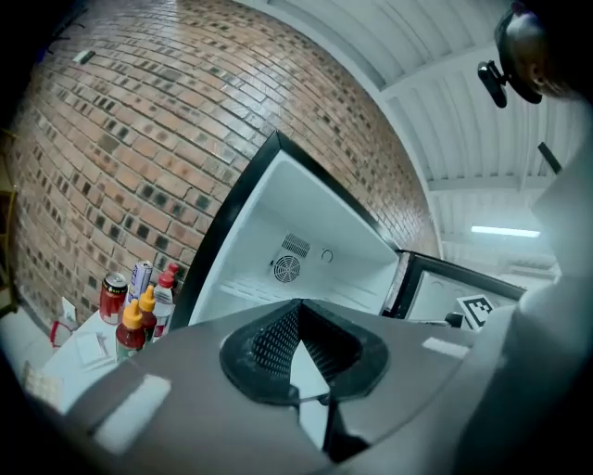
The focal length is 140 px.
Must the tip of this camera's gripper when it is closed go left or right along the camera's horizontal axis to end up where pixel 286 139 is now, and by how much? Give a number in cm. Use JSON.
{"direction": "left", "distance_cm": 2.4}

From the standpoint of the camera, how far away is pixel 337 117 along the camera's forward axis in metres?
0.630

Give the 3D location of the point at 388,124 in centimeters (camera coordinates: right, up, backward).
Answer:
(77.9, 93.9, -90.8)

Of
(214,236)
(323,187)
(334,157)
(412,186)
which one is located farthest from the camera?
(412,186)

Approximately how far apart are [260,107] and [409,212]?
142.5 cm

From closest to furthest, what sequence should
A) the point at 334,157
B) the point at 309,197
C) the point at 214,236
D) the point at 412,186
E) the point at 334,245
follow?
the point at 214,236, the point at 309,197, the point at 334,245, the point at 334,157, the point at 412,186

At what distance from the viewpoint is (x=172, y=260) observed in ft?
1.178

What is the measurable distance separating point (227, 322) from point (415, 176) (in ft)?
6.155

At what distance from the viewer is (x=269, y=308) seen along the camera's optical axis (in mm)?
88

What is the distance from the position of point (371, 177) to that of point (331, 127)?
390 mm

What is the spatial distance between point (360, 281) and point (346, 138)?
2.410 feet

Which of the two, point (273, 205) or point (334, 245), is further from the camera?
point (334, 245)

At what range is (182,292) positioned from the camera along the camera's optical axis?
122 mm

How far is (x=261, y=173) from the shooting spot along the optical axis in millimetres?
155

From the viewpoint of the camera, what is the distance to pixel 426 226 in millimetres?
1520

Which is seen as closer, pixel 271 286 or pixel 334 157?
pixel 271 286

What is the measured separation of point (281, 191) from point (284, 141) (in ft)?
0.319

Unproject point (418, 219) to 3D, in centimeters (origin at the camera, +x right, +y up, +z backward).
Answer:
(135.0, 15.5, -129.8)

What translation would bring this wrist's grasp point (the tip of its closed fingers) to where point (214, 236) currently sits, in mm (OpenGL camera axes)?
(-97, 50, -26)

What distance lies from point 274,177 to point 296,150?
0.190ft

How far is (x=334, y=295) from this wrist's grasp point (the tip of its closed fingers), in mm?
364

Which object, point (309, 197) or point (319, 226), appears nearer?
point (309, 197)

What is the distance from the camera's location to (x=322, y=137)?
59.5 centimetres

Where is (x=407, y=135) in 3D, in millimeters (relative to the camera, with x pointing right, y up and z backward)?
(1193, 1070, -1124)

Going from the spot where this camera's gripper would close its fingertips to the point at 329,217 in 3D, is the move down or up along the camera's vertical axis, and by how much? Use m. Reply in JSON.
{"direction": "up", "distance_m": 0.084}

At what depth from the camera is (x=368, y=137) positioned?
76.5cm

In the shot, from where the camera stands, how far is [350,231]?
0.288 meters
